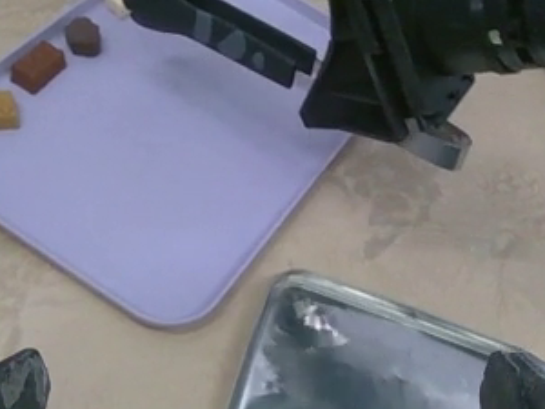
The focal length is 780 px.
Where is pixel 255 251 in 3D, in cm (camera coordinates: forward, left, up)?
(49.8, 1.0, -3.0)

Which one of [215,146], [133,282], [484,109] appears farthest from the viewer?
[484,109]

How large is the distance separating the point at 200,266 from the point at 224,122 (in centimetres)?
12.0

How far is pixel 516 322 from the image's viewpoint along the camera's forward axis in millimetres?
519

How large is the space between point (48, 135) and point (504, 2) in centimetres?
31.3

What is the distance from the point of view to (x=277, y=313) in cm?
48.1

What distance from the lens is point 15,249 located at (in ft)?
1.560

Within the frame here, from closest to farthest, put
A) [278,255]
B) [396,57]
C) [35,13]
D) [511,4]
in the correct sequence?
[511,4], [396,57], [278,255], [35,13]

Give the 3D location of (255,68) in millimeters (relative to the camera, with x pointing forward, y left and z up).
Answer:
(481, 10, 82)

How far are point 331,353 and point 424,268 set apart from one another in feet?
0.327

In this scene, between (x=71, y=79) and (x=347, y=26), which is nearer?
(x=347, y=26)

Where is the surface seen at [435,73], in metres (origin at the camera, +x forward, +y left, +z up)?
(0.385, -0.081, 0.064)

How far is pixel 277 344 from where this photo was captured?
0.469 metres

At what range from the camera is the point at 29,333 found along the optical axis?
0.447 metres

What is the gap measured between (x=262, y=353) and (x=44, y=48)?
26.1cm

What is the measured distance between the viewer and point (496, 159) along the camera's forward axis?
1.974 feet

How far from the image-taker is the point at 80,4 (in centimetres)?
58.7

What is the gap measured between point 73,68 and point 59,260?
158 mm

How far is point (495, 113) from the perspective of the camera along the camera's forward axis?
0.631 metres

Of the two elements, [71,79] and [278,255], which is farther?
[71,79]

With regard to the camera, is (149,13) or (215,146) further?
(215,146)

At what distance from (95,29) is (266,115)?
0.134 m

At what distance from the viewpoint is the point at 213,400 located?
0.445 meters
